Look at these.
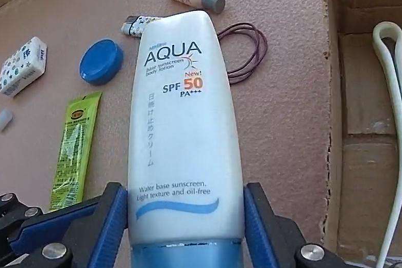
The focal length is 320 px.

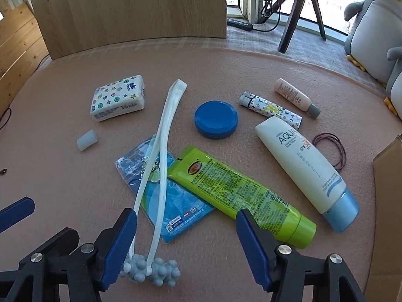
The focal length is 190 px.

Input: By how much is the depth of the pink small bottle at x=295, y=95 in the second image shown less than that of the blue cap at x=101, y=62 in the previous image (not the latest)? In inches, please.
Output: 4 in
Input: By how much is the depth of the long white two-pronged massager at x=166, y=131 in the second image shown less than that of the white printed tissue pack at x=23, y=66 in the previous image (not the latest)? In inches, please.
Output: 6 in
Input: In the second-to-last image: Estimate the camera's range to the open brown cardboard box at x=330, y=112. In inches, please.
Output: Around 5 in
